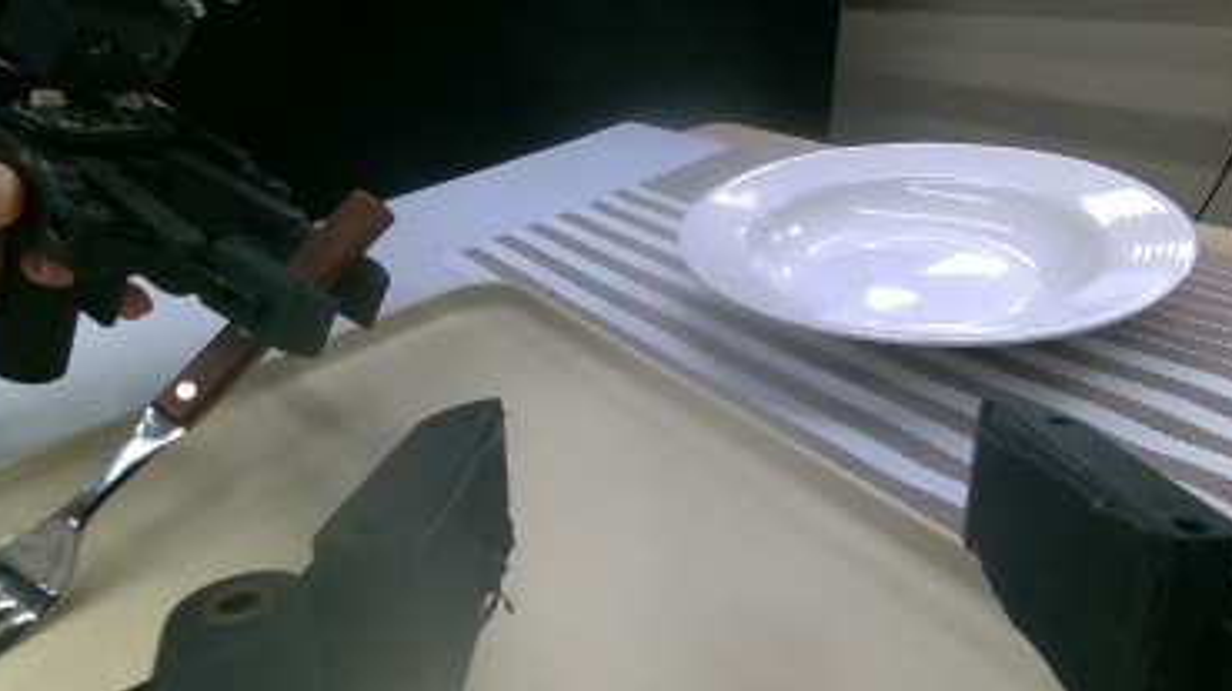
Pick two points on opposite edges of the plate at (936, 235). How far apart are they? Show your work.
Physical span ≈ 20.1 cm
Edges: (682, 245), (1196, 245)
Apparent span = 1196 - 682 = 514 px
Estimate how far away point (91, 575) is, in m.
0.231
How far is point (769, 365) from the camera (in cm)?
29.7
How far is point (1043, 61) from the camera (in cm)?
129.8
